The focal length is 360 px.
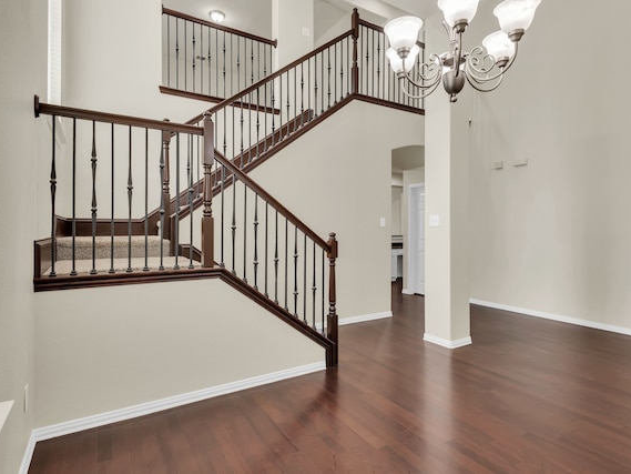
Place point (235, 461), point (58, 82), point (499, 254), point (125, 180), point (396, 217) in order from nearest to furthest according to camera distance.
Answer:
1. point (235, 461)
2. point (58, 82)
3. point (125, 180)
4. point (499, 254)
5. point (396, 217)

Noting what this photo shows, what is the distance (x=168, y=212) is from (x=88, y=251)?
0.79 m

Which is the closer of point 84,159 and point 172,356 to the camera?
point 172,356

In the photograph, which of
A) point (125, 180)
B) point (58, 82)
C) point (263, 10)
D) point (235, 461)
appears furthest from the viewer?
point (263, 10)

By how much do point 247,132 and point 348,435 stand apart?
3695 millimetres

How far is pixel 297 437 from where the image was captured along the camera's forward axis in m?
2.02

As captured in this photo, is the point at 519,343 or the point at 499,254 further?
the point at 499,254

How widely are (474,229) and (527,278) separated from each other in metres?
1.02

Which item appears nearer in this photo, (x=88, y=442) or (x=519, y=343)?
(x=88, y=442)

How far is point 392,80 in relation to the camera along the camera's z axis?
6.58m

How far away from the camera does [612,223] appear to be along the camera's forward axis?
409cm

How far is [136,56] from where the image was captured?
4.03m

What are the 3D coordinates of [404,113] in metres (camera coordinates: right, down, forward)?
(1.20, -1.67, 4.92)

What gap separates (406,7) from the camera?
354cm

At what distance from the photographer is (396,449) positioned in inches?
75.6

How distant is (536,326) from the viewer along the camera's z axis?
427cm

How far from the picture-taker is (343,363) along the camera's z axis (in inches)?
123

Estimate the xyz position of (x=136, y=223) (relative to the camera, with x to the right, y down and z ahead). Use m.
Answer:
(-1.82, -0.14, 3.62)

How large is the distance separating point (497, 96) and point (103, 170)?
516 cm

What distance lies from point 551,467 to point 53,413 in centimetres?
264

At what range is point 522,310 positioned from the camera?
4897mm

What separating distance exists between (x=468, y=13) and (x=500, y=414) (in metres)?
2.42

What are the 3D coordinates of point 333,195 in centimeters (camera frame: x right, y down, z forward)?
(21, -49, 434)
